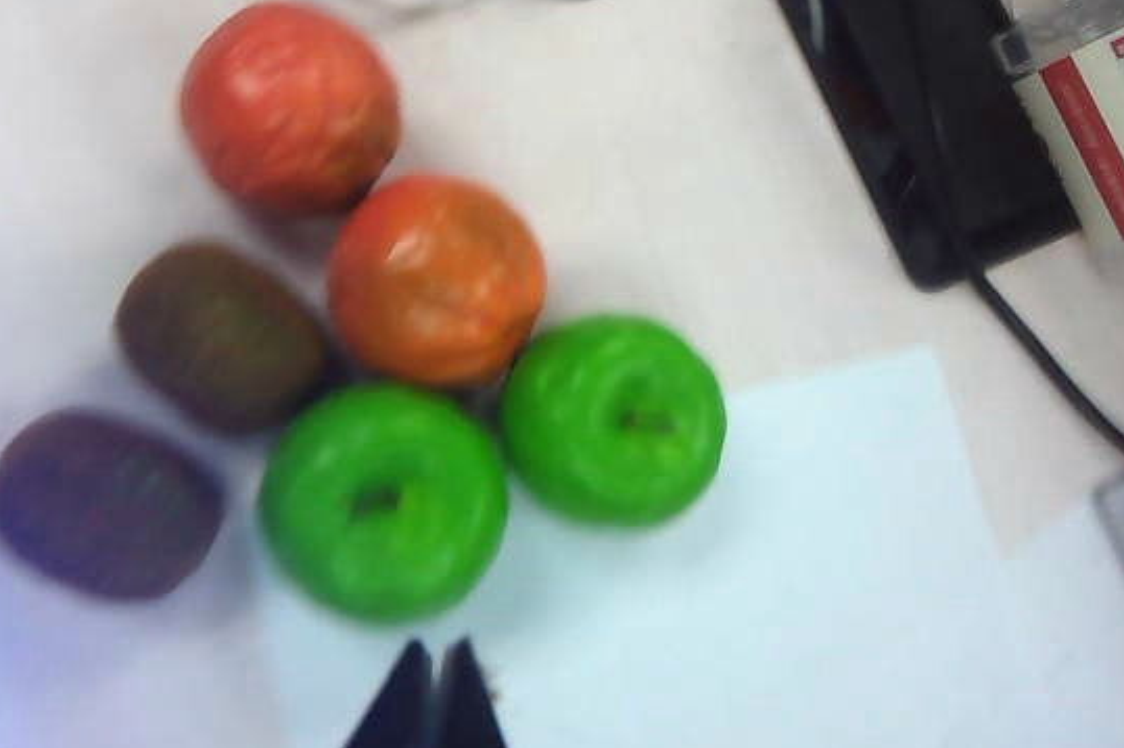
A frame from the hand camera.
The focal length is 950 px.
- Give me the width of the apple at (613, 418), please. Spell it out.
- Three inches
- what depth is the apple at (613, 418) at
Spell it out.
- Twelve inches
